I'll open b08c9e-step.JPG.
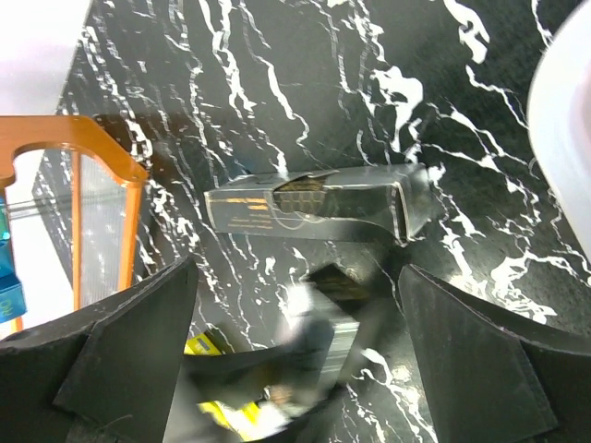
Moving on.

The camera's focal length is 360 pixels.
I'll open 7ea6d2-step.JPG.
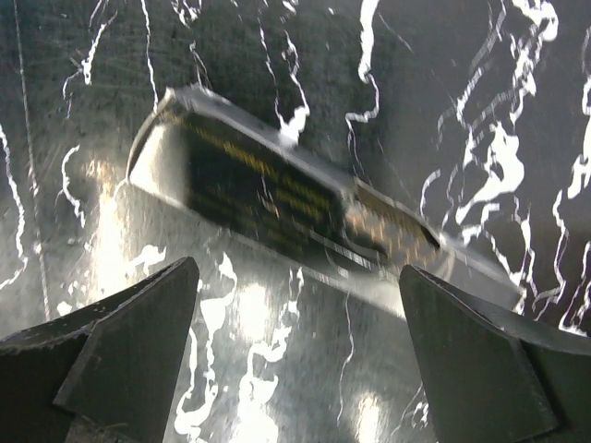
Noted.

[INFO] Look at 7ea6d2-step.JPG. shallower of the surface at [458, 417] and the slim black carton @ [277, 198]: the surface at [458, 417]
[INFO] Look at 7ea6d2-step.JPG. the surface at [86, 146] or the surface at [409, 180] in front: the surface at [86, 146]
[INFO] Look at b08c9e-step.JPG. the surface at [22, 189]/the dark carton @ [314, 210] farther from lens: the surface at [22, 189]
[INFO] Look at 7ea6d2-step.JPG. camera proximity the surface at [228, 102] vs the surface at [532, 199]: the surface at [228, 102]
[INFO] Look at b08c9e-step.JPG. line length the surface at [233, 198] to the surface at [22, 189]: 754 mm
